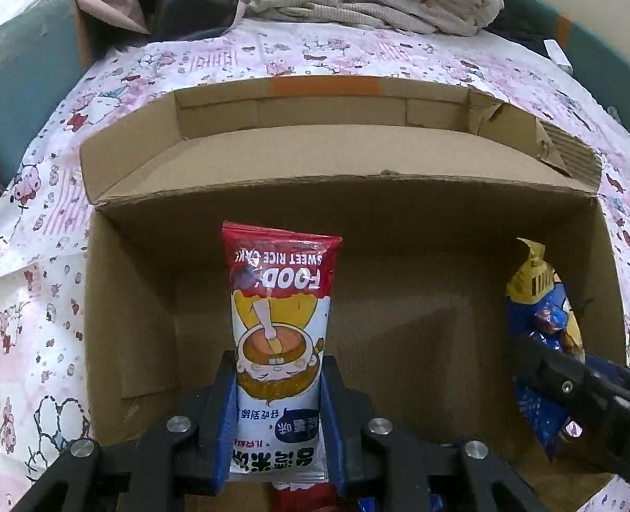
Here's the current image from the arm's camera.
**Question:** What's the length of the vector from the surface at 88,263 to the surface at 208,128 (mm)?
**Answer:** 197

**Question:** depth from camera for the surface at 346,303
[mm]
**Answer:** 212

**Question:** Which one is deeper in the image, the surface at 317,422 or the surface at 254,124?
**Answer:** surface at 254,124

